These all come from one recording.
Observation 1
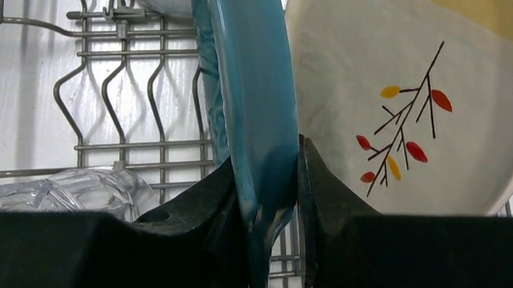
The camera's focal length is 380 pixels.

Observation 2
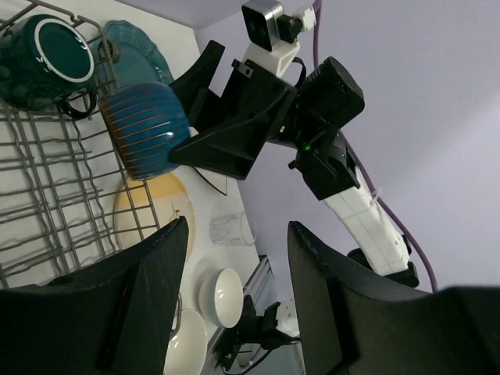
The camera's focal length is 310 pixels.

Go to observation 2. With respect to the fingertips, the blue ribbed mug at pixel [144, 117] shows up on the left side of the frame.
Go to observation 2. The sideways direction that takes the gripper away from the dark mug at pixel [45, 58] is right.
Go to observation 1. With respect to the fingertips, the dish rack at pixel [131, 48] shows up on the left side of the frame.
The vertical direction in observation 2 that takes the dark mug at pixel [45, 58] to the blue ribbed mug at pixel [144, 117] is down.
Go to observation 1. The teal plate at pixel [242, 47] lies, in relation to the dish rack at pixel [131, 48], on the right side of it in the image.
